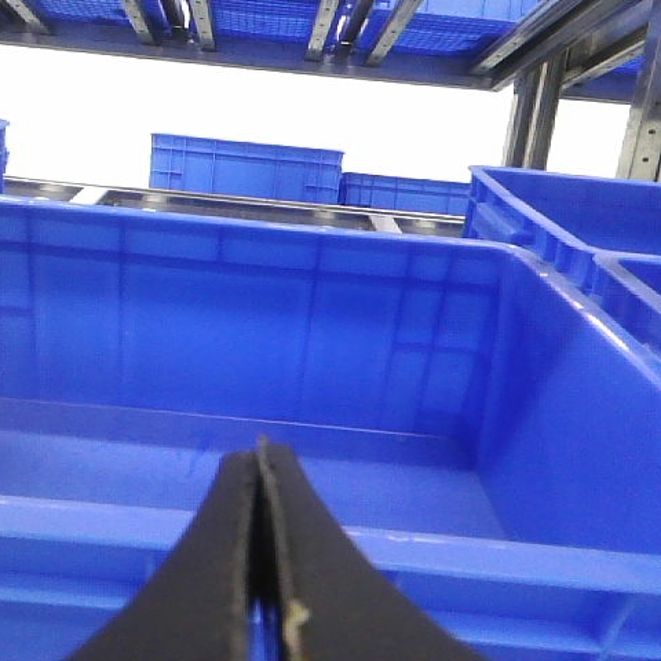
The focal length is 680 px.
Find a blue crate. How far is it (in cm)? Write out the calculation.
Position in the image: (186, 164)
Edge pixels: (152, 160), (338, 178)
Size in the image = sqrt((338 - 152)^2 + (178 - 160)^2) = 187 px
Real size: about 42.0 cm
Depth = focal length * real size / size in the image = 680 * 42.0 / 187 = 152.7 cm
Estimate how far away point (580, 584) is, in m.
0.182
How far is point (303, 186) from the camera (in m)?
1.527
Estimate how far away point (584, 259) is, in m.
0.475
